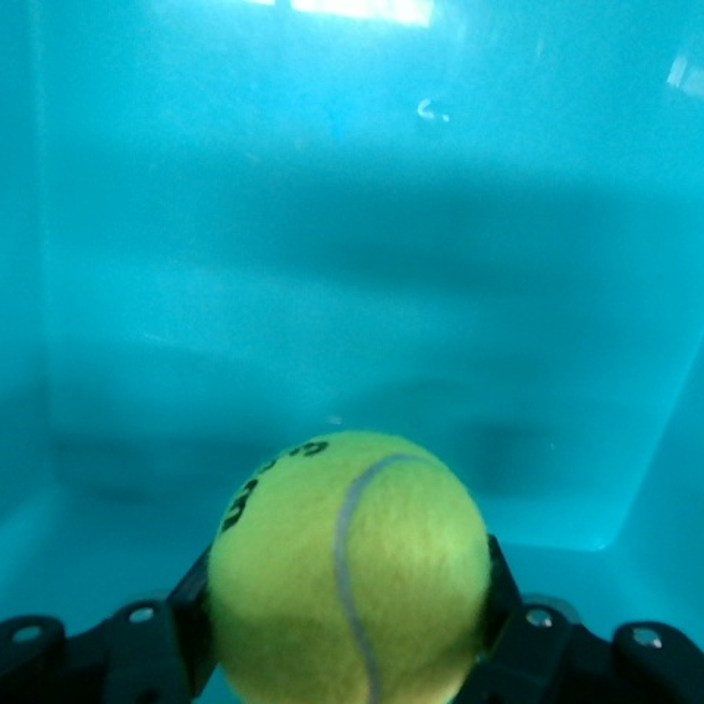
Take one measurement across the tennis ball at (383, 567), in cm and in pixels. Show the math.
Physical size ≈ 6.0 cm
Edge pixels: (209, 567), (490, 567)
Size in the image = 490 − 209 = 281 px
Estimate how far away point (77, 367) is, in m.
0.20
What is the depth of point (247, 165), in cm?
17.5
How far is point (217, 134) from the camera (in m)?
0.17
